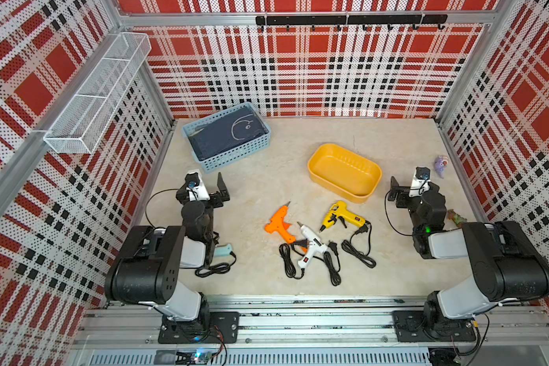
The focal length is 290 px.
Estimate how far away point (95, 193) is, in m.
0.824
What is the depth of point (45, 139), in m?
0.616
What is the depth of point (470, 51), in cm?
102.8
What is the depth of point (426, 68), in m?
1.095
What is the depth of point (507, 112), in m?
0.906
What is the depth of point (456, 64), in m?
1.069
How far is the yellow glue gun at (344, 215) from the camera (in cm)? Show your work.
True size ≈ 9.3 cm
Edges: (343, 201), (345, 229)
Size in the image = sqrt((345 - 343)^2 + (229 - 201)^2) = 28 px
Distance from the camera = focal length * true size / size in the image = 290 * 9.3 / 28 = 96.3 cm
